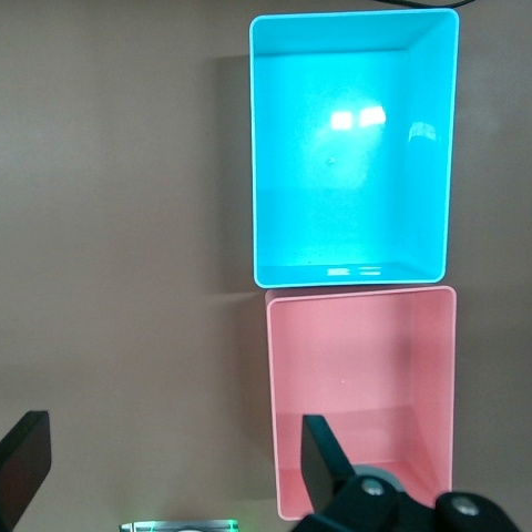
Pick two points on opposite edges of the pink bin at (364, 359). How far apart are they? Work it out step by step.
True size ≈ 24.9 cm
Opposite edges: (272, 405), (452, 400)
Size in the image = √((452 − 272)² + (405 − 400)²) = 180 px
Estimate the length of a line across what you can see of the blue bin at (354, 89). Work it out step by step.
True size ≈ 24.9 cm
Opposite edges: (253, 150), (450, 146)
Size in the image = √((450 − 253)² + (150 − 146)²) = 197 px
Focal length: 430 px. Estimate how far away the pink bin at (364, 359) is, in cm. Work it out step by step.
Distance = focal length × true size ÷ size in the image = 430 × 24.9 ÷ 180 = 59.5 cm
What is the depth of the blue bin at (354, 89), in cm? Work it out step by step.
Distance = focal length × true size ÷ size in the image = 430 × 24.9 ÷ 197 = 54.4 cm
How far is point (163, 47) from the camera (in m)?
0.59
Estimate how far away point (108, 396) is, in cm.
66.5
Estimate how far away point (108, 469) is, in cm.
68.3
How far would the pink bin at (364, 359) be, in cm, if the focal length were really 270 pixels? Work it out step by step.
Distance = focal length × true size ÷ size in the image = 270 × 24.9 ÷ 180 = 37.4 cm
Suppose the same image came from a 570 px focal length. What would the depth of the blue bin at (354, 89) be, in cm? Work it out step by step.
Distance = focal length × true size ÷ size in the image = 570 × 24.9 ÷ 197 = 72.0 cm
